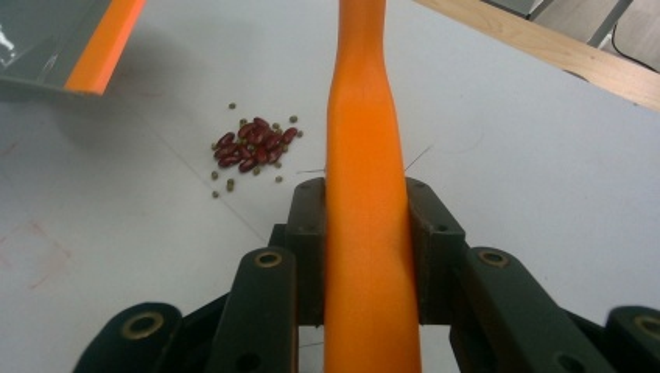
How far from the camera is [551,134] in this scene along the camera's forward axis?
261 mm

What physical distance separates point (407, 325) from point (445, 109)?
232 mm

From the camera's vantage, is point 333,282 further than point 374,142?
No

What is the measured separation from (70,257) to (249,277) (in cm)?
19.0

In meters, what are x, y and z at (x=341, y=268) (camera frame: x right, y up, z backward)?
(0.003, -0.020, -0.081)

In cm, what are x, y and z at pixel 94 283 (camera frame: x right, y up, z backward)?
(-13.2, -5.5, -18.8)

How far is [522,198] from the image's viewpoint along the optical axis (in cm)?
22.7

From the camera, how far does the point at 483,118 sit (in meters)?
0.269

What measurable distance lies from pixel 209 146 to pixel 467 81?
0.222 meters

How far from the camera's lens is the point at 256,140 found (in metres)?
0.243

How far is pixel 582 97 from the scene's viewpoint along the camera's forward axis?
286 mm

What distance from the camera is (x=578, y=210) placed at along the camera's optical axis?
0.222 metres

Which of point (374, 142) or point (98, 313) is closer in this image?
point (374, 142)

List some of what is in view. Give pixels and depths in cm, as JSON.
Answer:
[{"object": "red beans", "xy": [254, 145], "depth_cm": 24.3}, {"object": "orange handle", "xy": [366, 193], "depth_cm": 9.1}]

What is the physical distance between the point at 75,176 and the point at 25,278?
7.1cm

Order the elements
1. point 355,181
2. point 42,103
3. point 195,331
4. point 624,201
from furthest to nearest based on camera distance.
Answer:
point 42,103 > point 624,201 > point 355,181 > point 195,331

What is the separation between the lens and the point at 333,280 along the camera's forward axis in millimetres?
81

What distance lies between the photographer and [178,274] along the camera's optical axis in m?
0.192
